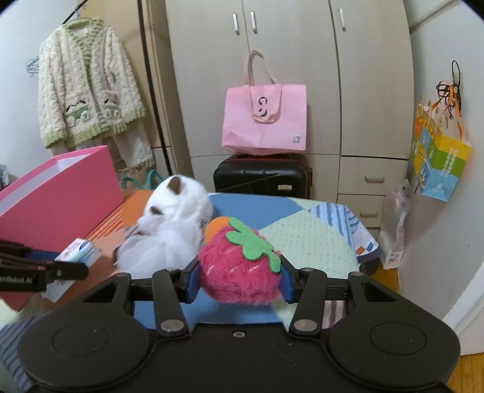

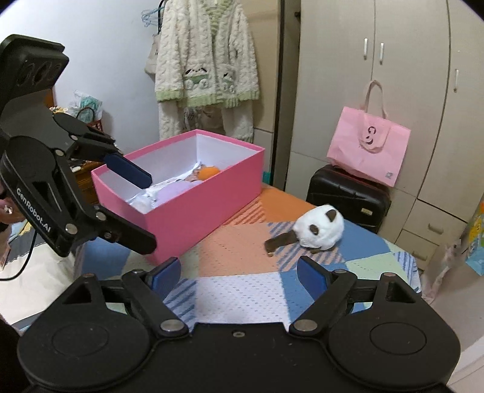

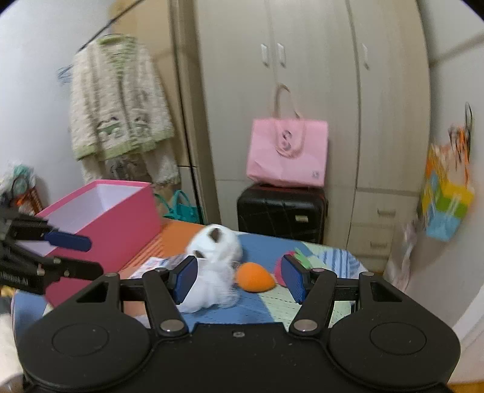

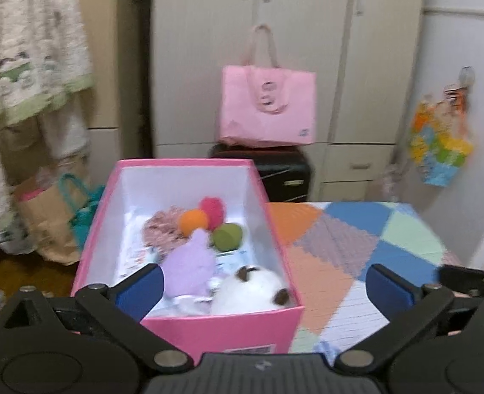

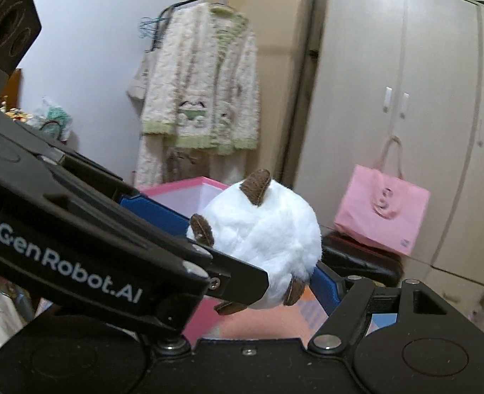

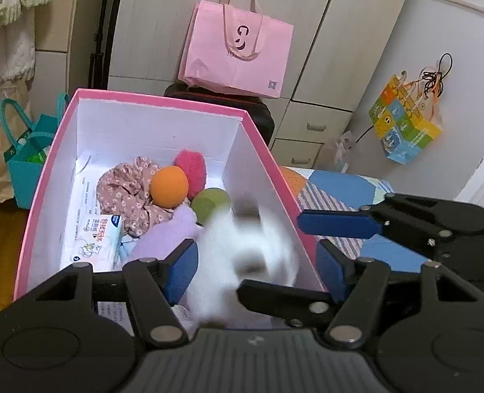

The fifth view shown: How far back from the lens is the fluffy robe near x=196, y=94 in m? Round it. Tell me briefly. Maybe 0.97 metres.
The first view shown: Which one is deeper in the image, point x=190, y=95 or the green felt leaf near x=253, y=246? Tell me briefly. Farther: point x=190, y=95
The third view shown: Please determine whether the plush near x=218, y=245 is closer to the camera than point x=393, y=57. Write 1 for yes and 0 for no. 1
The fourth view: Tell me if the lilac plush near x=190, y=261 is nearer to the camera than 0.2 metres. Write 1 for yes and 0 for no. 0
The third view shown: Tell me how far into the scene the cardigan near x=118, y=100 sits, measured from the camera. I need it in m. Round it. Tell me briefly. Roughly 0.87 metres from the viewpoint.
